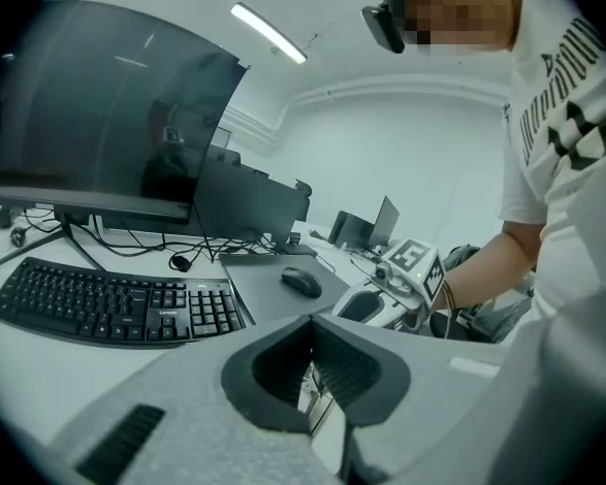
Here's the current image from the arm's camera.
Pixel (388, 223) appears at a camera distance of 48.7 inches.
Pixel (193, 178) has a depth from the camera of 10.5 inches.
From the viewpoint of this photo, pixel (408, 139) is 58.9 inches away.
